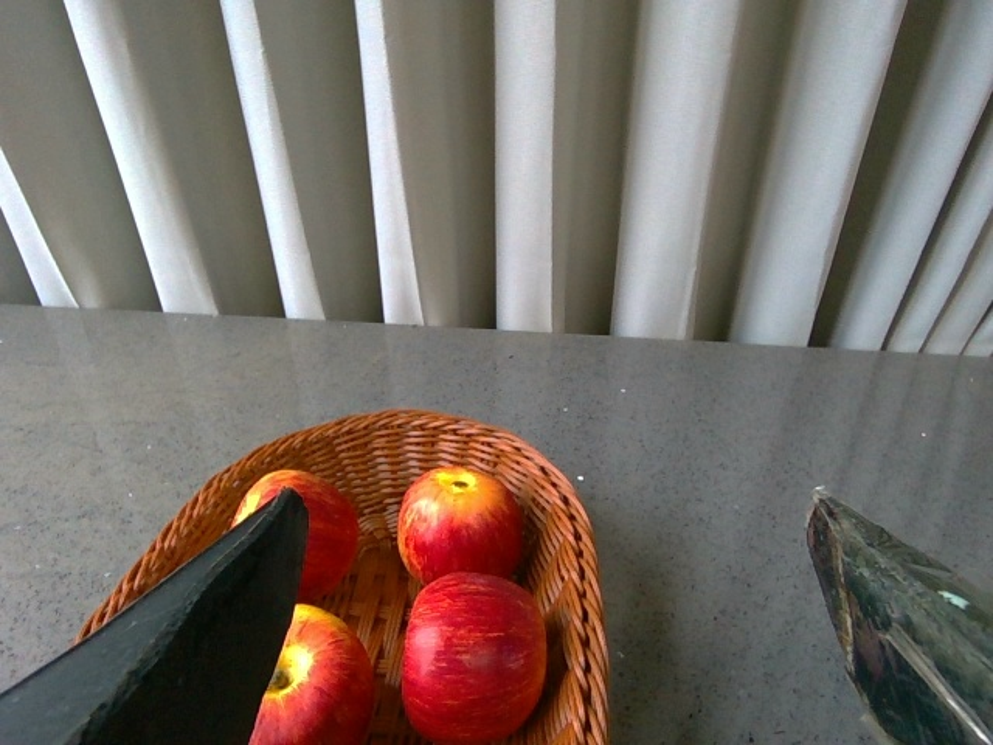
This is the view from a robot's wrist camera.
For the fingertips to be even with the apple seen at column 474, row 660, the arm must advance 8.4 centimeters.
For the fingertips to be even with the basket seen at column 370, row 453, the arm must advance 27.0 centimeters.
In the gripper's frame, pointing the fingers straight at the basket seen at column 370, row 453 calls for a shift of 9.6 centimeters left and 18.8 centimeters down.
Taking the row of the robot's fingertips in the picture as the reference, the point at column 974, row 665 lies below it.
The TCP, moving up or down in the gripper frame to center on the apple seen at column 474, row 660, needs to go 15.5 centimeters down.
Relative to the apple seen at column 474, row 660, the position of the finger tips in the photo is higher.
